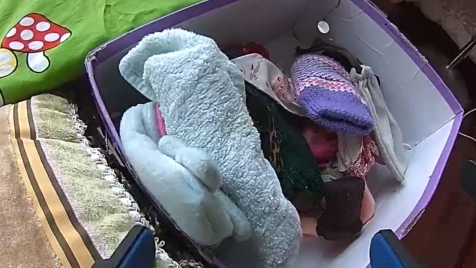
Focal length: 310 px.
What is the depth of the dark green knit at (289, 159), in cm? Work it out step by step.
Actual span ~ 12.8 cm
Endpoints: (254, 87), (317, 214)
Apparent span = sqrt((317 - 254)**2 + (214 - 87)**2) = 142 px
Distance from the camera = focal length * actual span / apparent span = 310 * 12.8 / 142 = 27.9 cm
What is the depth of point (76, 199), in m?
0.110
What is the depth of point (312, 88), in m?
0.278
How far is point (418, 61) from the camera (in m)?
0.320
